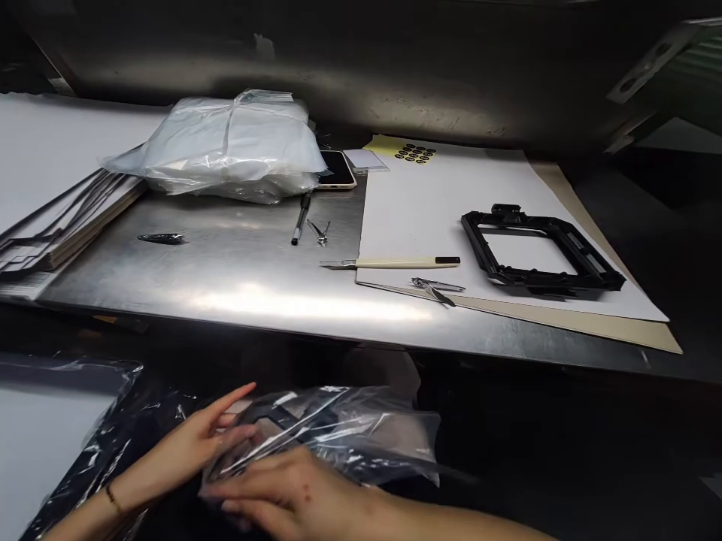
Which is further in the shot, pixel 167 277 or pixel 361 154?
pixel 361 154

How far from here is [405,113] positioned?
1.624 ft

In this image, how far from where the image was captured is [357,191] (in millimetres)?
386

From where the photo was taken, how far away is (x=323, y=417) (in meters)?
0.253

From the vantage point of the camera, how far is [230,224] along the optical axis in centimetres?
29.3

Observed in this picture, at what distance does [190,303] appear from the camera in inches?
8.20

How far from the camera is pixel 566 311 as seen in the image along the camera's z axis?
305 mm

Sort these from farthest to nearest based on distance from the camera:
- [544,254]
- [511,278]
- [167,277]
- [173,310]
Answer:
[544,254]
[511,278]
[167,277]
[173,310]

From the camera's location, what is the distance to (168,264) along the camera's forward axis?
9.16 inches

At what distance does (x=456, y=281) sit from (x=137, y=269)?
1.178 ft

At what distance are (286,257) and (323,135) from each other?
401mm

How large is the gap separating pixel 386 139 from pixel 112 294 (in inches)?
23.49

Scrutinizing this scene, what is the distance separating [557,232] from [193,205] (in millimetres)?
511

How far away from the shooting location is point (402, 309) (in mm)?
260

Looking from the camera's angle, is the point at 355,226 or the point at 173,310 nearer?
the point at 173,310

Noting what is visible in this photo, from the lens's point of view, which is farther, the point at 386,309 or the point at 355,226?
the point at 355,226

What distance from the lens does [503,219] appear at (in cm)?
36.4

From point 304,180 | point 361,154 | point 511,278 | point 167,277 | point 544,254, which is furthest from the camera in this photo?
point 361,154

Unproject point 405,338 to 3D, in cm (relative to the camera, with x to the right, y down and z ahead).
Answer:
(4.0, 8.6, 24.2)

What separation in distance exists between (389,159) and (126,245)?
477 mm

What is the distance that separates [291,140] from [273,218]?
0.146 metres

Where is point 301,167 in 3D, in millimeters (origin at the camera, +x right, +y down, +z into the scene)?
(-79, -182, 301)

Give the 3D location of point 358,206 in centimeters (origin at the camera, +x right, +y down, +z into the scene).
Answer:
(-0.5, -12.7, 35.8)
